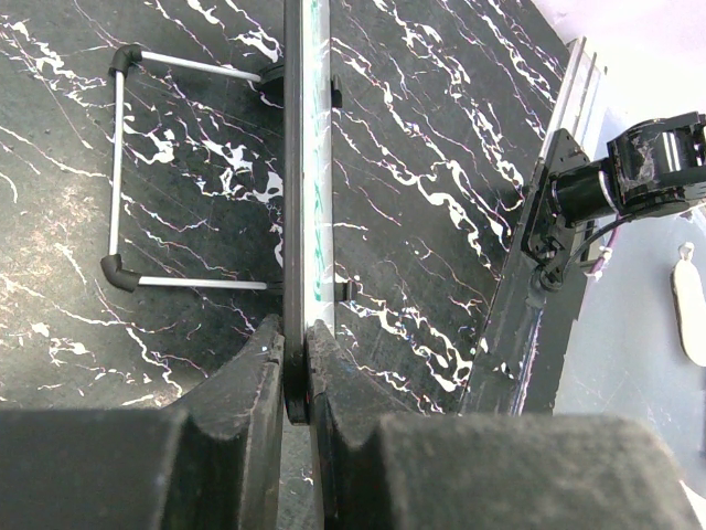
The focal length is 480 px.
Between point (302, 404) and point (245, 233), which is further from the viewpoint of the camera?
point (245, 233)

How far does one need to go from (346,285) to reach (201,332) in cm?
12.0

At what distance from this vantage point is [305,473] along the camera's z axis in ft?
1.043

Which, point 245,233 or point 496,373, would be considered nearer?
point 245,233

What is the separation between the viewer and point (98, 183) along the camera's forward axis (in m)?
0.270

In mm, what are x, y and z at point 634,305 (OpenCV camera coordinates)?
(367, 53, 662)

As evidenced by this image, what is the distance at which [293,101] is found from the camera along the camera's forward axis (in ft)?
0.449

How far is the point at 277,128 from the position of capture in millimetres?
360

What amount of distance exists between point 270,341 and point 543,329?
0.464 meters

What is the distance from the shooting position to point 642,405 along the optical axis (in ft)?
2.035

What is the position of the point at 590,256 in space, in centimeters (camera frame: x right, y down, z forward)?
(28.4, -1.0, 60.6)

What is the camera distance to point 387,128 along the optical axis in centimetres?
43.5

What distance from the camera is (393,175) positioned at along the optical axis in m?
0.428

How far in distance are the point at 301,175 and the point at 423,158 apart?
0.342m

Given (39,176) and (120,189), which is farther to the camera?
(120,189)

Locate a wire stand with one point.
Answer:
(118, 178)

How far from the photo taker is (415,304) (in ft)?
1.357

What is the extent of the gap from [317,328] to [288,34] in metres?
0.088
